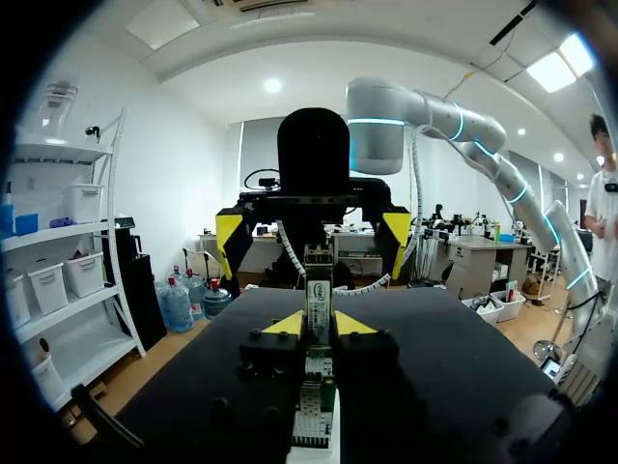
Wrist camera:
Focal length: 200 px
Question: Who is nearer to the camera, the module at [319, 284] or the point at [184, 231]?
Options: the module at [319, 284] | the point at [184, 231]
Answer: the module at [319, 284]

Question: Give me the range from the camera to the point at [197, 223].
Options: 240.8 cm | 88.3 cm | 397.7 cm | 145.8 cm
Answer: 240.8 cm

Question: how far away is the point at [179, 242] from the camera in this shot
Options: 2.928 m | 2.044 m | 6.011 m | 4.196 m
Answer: 2.044 m

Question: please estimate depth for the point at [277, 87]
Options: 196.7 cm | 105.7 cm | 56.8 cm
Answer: 196.7 cm

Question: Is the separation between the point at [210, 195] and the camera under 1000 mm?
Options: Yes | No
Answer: No

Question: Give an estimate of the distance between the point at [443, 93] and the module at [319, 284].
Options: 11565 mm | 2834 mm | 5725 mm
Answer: 2834 mm

